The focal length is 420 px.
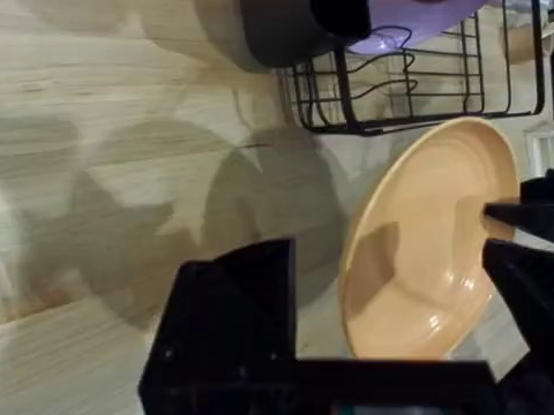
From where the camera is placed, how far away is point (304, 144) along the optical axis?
430mm

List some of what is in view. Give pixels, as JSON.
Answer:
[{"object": "plate", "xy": [427, 254]}]

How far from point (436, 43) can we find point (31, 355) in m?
0.58

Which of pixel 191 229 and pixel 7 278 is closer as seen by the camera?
pixel 7 278

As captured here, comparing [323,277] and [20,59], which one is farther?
[323,277]

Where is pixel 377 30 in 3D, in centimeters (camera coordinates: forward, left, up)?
(44.2, -10.7, 18.8)

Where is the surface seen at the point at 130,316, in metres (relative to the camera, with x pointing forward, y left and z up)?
(0.327, 0.112, -0.084)

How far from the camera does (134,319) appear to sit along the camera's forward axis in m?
0.33

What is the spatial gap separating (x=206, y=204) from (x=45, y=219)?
0.12 meters

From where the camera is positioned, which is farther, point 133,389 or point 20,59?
point 133,389

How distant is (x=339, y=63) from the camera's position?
0.33 meters

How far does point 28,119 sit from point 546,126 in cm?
84.2

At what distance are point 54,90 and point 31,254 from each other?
0.11 metres

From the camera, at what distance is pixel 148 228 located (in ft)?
1.10

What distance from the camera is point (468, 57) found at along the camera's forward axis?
2.034ft

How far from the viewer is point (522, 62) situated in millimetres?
692

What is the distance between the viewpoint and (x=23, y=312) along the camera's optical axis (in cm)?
28.6

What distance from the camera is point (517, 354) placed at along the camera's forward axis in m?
0.74
